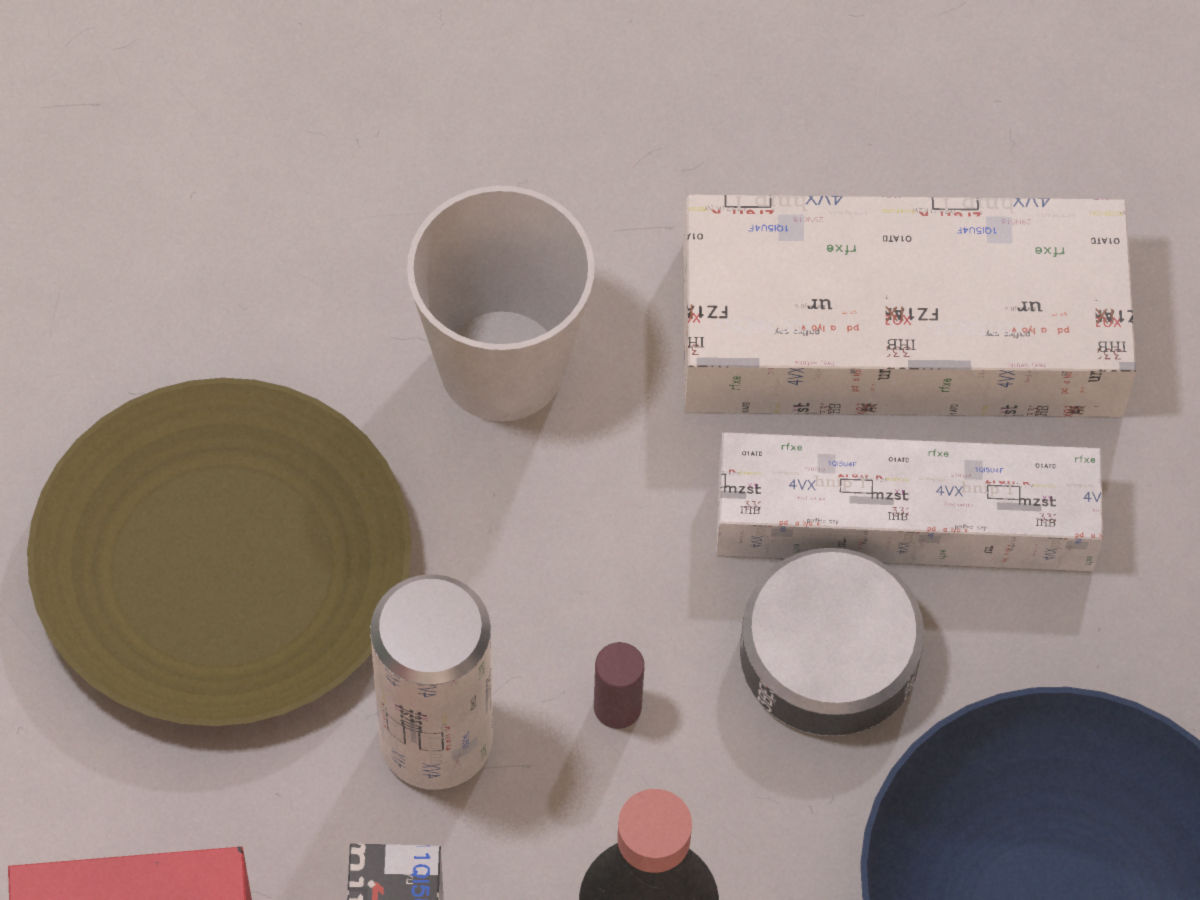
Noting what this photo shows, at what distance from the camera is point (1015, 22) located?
83.45 inches

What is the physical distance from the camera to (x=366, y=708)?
1.946 m

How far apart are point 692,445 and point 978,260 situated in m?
0.165

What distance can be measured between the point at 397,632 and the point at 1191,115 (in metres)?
0.541

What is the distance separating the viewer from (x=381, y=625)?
1818 millimetres

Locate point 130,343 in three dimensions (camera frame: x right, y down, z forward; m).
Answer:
(-0.231, -0.052, 2.029)

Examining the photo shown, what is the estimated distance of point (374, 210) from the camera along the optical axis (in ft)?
6.773

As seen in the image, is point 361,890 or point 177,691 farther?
point 177,691

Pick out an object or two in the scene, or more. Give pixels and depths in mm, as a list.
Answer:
- can (433, 681): 1810 mm

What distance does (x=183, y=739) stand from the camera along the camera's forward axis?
193.7 cm

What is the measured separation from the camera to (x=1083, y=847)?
6.287ft

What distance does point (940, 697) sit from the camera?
6.407 feet

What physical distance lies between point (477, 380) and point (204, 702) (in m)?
0.200

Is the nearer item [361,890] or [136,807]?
[361,890]

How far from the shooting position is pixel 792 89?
82.66 inches

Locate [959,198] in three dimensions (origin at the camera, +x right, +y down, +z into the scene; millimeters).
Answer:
(175, -123, 2016)

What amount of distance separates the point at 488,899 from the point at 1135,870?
0.982 feet

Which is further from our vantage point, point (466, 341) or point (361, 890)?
point (466, 341)
